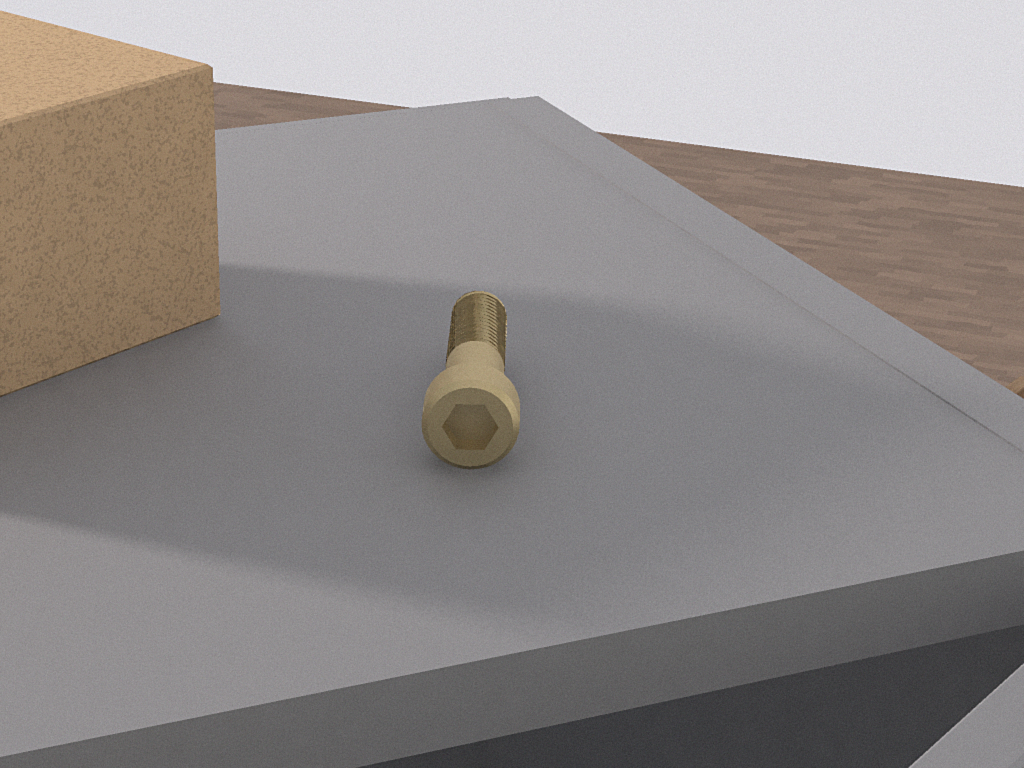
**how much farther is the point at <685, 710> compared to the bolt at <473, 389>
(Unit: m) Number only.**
0.176

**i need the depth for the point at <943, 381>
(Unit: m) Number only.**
0.542

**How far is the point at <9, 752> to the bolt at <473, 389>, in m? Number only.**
0.128

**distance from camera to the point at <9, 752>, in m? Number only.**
0.400

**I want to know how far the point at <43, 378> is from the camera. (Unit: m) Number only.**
0.536

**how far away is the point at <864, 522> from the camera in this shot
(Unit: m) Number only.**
0.480

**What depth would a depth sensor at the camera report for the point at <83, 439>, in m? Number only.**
0.510

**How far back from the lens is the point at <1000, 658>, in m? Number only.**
0.528

